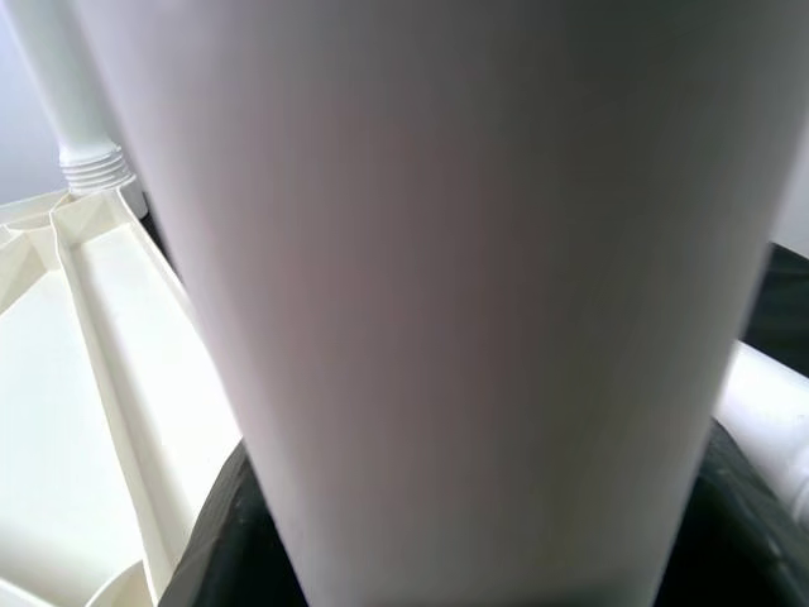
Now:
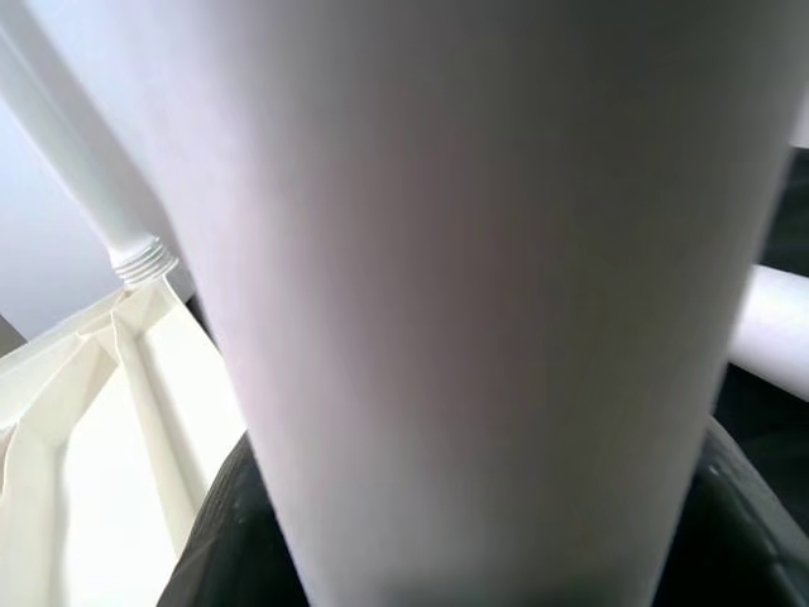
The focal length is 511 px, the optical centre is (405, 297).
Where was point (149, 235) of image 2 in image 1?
[110, 142]
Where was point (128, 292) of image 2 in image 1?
[72, 197]
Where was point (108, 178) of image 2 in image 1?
[78, 69]
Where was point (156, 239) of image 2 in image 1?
[116, 148]
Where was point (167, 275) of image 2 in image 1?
[121, 188]
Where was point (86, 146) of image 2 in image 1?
[61, 26]
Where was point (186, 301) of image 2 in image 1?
[141, 218]
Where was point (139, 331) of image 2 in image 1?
[77, 240]
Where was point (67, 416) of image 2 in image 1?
out of view
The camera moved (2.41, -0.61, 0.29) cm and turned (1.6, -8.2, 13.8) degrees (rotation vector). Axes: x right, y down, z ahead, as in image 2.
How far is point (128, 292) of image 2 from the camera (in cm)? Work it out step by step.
Match in image 1: (72, 197)
Lens distortion: small
Corrected for the turn = (72, 197) rotated by (-1.6, 8.2, -13.8) degrees = (157, 286)
Disparity in x = 157 - 128 = 29 px
Pixels from centre = 157 - 405 = -248 px
Depth = (focal length * move right - pixels from centre * move ahead) / disparity = (511 * 2.41 - (-248) * 0.29) / 29 = (1231.51 - (-71.92)) / 29 = 1303.43 / 29 = 44.9 cm
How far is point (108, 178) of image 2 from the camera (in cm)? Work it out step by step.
Match in image 1: (78, 69)
Lens distortion: small
Corrected for the turn = (78, 69) rotated by (-1.6, 8.2, -13.8) degrees = (137, 172)
Disparity in x = 137 - 108 = 29 px
Pixels from centre = 137 - 405 = -268 px
Depth = (focal length * move right - pixels from centre * move ahead) / disparity = (511 * 2.41 - (-268) * 0.29) / 29 = (1231.51 - (-77.72)) / 29 = 1309.23 / 29 = 45.1 cm
